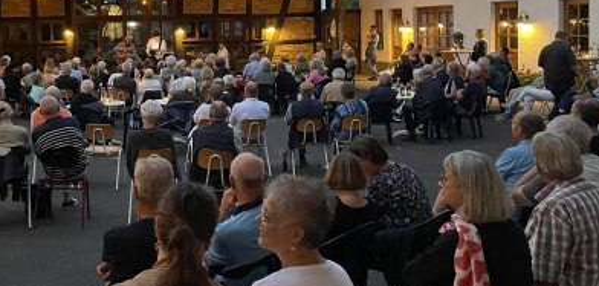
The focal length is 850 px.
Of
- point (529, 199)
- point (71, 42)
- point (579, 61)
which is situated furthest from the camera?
point (71, 42)

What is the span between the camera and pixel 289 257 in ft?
8.93

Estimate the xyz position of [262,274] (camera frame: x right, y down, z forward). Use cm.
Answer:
(-17, 59, 394)

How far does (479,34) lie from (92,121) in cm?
987

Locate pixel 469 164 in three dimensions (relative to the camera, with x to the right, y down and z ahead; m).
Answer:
(0.63, 0.07, 3.35)

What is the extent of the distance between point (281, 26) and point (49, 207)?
16.3 meters

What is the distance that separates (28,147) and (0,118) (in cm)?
41

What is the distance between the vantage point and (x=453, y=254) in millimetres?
3320

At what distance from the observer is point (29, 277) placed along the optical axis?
5.49 m

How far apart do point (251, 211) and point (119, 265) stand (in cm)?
70

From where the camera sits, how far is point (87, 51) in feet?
70.4

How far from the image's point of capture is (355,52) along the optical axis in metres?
23.9

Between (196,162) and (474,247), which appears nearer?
(474,247)

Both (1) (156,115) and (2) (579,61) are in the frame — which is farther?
(2) (579,61)

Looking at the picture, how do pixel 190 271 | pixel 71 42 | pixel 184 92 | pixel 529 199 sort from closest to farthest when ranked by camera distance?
pixel 190 271, pixel 529 199, pixel 184 92, pixel 71 42

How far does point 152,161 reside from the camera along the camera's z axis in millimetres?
3749

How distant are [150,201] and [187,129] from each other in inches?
247

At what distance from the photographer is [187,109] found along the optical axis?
9977mm

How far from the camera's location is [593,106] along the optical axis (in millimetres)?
6255

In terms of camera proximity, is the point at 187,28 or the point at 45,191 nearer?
the point at 45,191

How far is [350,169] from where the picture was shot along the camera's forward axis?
4250mm

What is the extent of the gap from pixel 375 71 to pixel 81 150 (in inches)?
599

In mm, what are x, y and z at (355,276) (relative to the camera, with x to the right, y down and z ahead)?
(259, 635, 4273)
